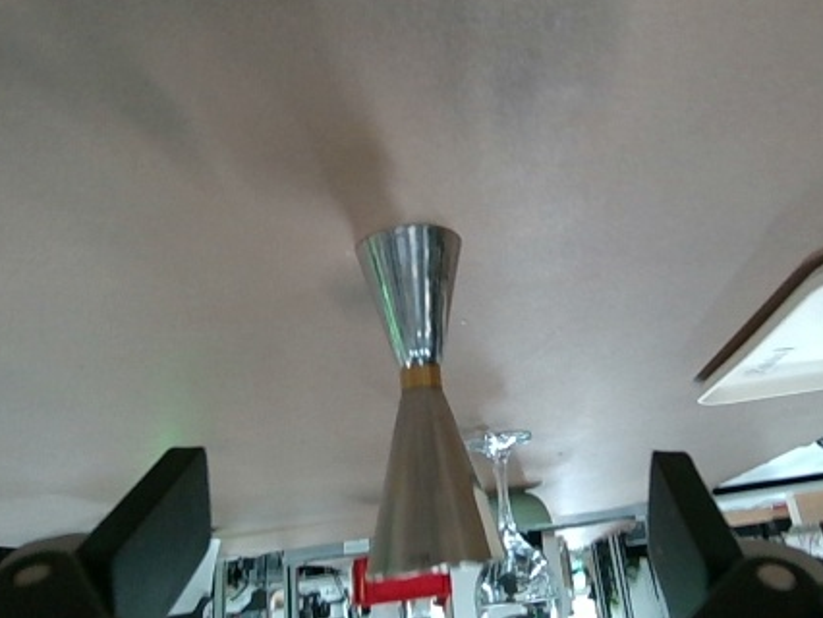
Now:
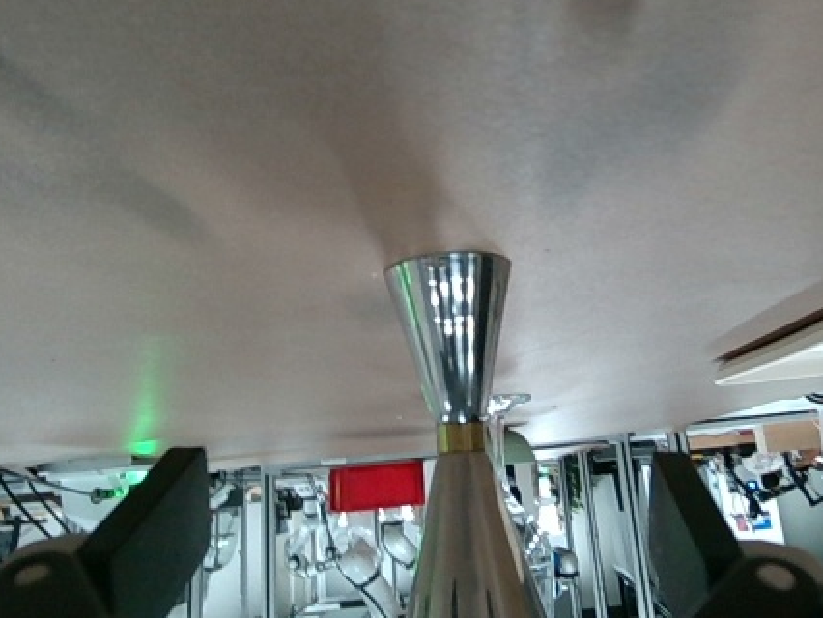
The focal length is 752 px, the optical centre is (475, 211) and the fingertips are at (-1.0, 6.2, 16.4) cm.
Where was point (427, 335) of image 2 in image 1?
[393, 301]
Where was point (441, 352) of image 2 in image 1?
[402, 307]
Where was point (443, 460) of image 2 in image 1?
[405, 400]
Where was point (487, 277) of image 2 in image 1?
[439, 241]
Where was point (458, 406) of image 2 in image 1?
[417, 352]
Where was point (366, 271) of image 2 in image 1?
[340, 249]
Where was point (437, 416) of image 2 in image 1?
[403, 365]
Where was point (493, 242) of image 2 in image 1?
[441, 213]
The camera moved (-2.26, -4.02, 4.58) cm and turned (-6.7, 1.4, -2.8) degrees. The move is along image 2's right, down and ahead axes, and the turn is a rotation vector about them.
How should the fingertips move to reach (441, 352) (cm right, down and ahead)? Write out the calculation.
Match in image 1: (402, 307)
Lens distortion: small
With the camera's turn undone = (402, 307) rotated by (6.7, -1.4, 2.8) degrees = (382, 215)
Disparity in y = 215 − 352 = -137 px
Pixels from centre = 215 − 211 = 4 px
Depth = (focal length × move down − pixels from centre × move ahead) / disparity = (752 × (-4.02) − 4 × 4.58) / (-137) = (-3023.04 − 18.32) / (-137) = -3041.36 / (-137) = 22.2 cm
Right of the camera = (x − centre x) × depth / focal length = (441 − 475) × 22.2 / 752 = -1.0 cm
Down from the camera = (y − centre y) × depth / focal length = (352 − 211) × 22.2 / 752 = 4.2 cm
Offset = (right, down, depth) − fingertips = (-1.0, 4.2, 22.2) − (-1.0, 6.2, 16.4) = (0.0, -2.0, 5.8) cm
Between the fingers? no
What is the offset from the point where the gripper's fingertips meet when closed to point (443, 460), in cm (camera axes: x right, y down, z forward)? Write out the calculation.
Match in image 1: (405, 400)
Lens distortion: small
With the camera's turn undone = (405, 400) rotated by (6.7, -1.4, 2.8) degrees = (381, 305)
Disparity in y = 305 − 460 = -155 px
Pixels from centre = 305 − 211 = 94 px
Depth = (focal length × move down − pixels from centre × move ahead) / disparity = (752 × (-4.02) − 94 × 4.58) / (-155) = (-3023.04 − 430.52) / (-155) = -3453.56 / (-155) = 22.3 cm
Right of the camera = (x − centre x) × depth / focal length = (443 − 475) × 22.3 / 752 = -0.9 cm
Down from the camera = (y − centre y) × depth / focal length = (460 − 211) × 22.3 / 752 = 7.4 cm
Offset = (right, down, depth) − fingertips = (-0.9, 7.4, 22.3) − (-1.0, 6.2, 16.4) = (0.1, 1.2, 5.9) cm
Between the fingers? no
